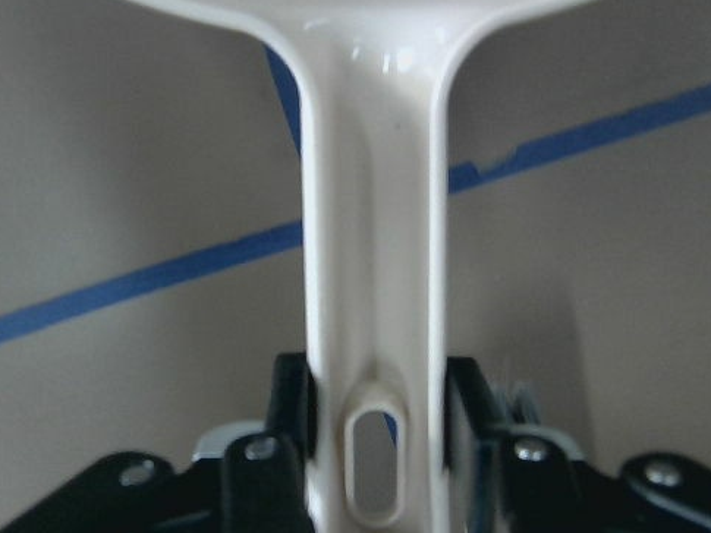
Question: At what distance from the camera does the surface at column 647, row 169 appear? No need to be exact. Tell me briefly.
Answer: Around 10 inches.

Question: Checking: how far is the surface at column 213, row 132 from my camera right now? No need to be exact. Tell me briefly.
Answer: 10 inches, roughly.

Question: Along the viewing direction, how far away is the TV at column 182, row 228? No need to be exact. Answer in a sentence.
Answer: I don't see a TV.

Question: Give the pixel coordinates of a handle.
Answer: column 377, row 328

